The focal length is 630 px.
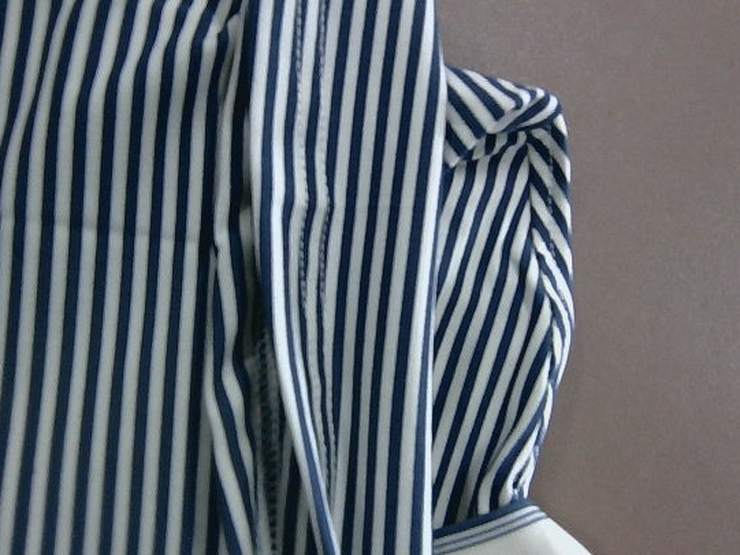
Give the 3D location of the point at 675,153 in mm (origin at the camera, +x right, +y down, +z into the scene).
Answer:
(97, -39, 201)

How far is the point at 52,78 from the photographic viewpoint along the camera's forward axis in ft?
0.511

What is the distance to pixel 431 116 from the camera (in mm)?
170

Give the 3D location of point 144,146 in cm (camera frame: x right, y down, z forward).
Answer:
(-5.7, -3.3, 15.9)

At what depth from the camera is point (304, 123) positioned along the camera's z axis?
0.543ft

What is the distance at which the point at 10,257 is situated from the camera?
150 mm

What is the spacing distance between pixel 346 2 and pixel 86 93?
0.238 feet

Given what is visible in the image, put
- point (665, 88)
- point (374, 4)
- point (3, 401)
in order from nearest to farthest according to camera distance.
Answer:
point (3, 401), point (374, 4), point (665, 88)

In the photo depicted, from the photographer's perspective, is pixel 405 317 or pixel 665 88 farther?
pixel 665 88

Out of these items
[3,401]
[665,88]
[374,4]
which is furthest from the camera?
[665,88]

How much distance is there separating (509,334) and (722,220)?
8.6 centimetres

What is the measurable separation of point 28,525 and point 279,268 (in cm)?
8.2

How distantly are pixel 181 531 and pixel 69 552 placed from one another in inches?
0.99

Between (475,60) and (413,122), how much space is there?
37 millimetres

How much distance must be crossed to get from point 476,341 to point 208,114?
94 mm

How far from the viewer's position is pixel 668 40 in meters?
0.207

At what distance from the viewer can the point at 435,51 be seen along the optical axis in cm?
17.3

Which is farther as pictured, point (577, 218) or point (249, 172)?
point (577, 218)

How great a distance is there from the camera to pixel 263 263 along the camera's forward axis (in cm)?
15.4

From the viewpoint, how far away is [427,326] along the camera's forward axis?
0.164m

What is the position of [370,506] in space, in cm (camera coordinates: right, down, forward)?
(0.0, 5.6, 15.7)

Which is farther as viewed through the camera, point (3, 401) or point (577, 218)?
point (577, 218)

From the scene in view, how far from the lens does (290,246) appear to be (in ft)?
0.524
